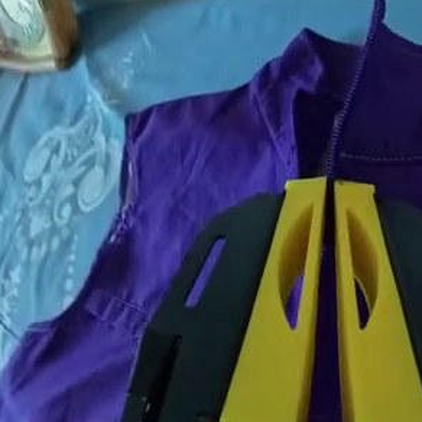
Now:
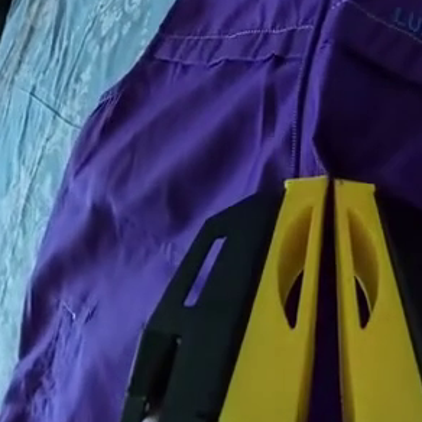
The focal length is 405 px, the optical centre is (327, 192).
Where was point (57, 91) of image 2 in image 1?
out of view
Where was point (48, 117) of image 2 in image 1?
out of view
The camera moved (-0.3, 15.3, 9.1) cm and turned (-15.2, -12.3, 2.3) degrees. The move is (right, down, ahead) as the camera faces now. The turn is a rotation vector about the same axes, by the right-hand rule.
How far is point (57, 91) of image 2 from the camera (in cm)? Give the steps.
Match in image 1: out of view, so can't triangulate
Depth by eye ≈ 52.4 cm
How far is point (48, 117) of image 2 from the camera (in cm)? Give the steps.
Match in image 1: out of view, so can't triangulate
Depth by eye ≈ 51.7 cm
